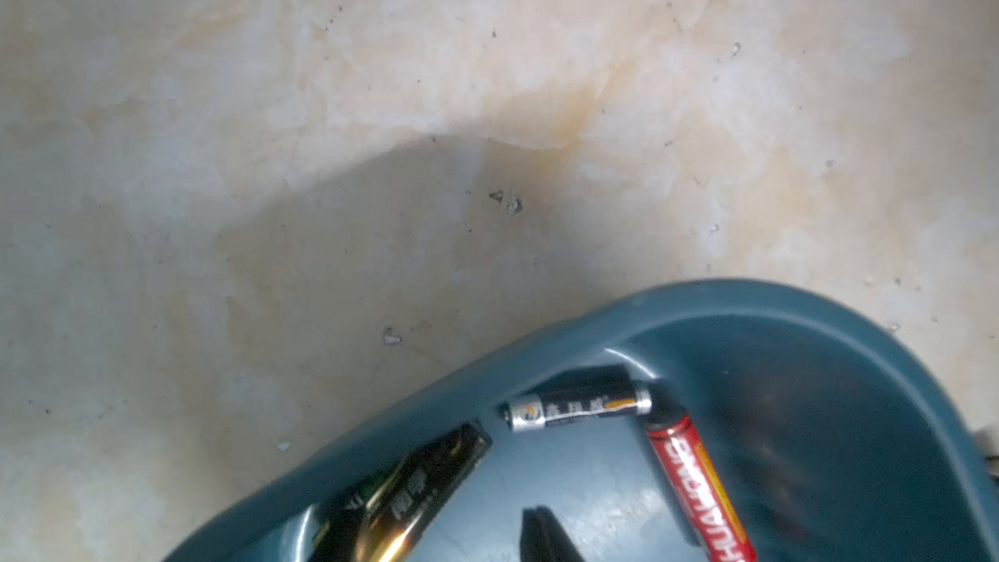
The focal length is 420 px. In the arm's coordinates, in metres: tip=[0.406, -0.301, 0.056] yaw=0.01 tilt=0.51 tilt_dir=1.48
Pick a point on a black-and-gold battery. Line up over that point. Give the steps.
Black-and-gold battery: at (421, 498)
Going straight down, the gripper lands at: (453, 484)
Offset right in the picture ≈ -0.009 m
Offset up in the picture ≈ -0.004 m
Picture right, in the arm's axes = (cos(yaw), sin(yaw)) = (cos(0.01), sin(0.01)) = (1.000, 0.010)
Picture up, in the arm's axes = (-sin(yaw), cos(yaw)) = (-0.010, 1.000)
Move = offset right × picture right + offset up × picture up = -0.009 × (1.000, 0.010) + (-0.004) × (-0.010, 1.000) = (-0.009, -0.004) m
New position = tip + move = (0.406, -0.301) + (-0.009, -0.004) = (0.397, -0.305) m
Length of the move = √((-0.009)² + (-0.004)²) = 0.010 m
Lined up before moving (within 0.02 m)? 0.010 < 0.02, so yes
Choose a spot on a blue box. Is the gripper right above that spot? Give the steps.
Blue box: at (810, 330)
Going straight down, the gripper lands at: (453, 484)
Offset right in the picture ≈ 0.057 m
Offset up in the picture ≈ 0.043 m
Picture right, in the arm's axes = (cos(yaw), sin(yaw)) = (cos(0.01), sin(0.01)) = (1.000, 0.010)
Picture up, in the arm's axes = (-sin(yaw), cos(yaw)) = (-0.010, 1.000)
Move = offset right × picture right + offset up × picture up = 0.057 × (1.000, 0.010) + 0.043 × (-0.010, 1.000) = (0.057, 0.044) m
New position = tip + move = (0.406, -0.301) + (0.057, 0.044) = (0.463, -0.257) m
Length of the move = √(0.057² + 0.044²) = 0.072 m
Lined up (within 0.02 m)? 0.072 ≥ 0.02, so no
